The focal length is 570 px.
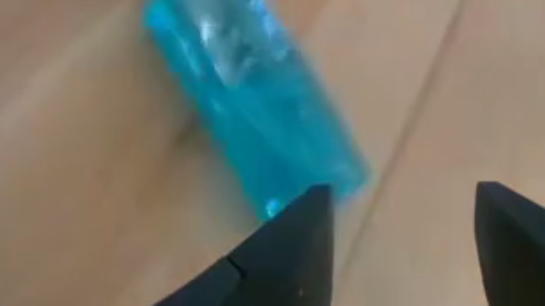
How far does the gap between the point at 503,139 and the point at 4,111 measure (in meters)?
0.16

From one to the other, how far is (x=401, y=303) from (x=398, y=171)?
0.04 meters

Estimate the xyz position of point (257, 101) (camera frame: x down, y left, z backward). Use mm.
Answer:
(-12, 3, -135)

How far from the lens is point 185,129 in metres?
0.15

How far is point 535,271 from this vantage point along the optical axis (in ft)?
0.25

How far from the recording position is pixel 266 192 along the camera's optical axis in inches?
5.29

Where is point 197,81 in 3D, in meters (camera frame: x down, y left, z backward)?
(-0.017, 0.017, -0.135)

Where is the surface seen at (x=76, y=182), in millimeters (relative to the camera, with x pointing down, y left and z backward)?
(6, 42, -133)

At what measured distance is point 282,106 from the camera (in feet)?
0.45

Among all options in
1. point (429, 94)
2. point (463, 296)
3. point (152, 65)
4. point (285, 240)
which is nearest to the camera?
point (285, 240)

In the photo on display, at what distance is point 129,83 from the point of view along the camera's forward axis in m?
0.14

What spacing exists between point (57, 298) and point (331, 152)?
6.5 cm

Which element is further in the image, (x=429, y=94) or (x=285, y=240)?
(x=429, y=94)

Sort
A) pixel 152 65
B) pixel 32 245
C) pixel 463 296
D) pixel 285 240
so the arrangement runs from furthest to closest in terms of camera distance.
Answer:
1. pixel 463 296
2. pixel 152 65
3. pixel 32 245
4. pixel 285 240

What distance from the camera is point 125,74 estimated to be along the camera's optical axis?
145 mm

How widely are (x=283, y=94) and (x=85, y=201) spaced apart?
5.0 cm

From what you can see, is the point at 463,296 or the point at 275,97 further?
the point at 463,296

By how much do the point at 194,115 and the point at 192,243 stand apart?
3.2cm

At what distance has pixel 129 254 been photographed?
0.13 metres

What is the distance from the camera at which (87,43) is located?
0.14m

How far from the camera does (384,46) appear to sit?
0.618ft

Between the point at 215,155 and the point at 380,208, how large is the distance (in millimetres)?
52

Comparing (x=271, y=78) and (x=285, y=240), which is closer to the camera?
(x=285, y=240)
